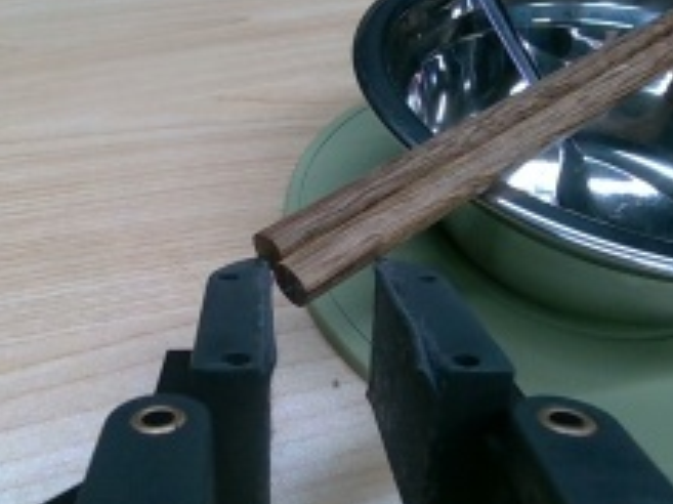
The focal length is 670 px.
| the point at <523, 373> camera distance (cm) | 15.6 |
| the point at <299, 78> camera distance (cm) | 24.9 |
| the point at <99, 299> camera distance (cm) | 16.5 |
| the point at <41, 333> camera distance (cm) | 15.6 |
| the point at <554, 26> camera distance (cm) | 20.8 |
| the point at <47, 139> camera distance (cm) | 21.2 |
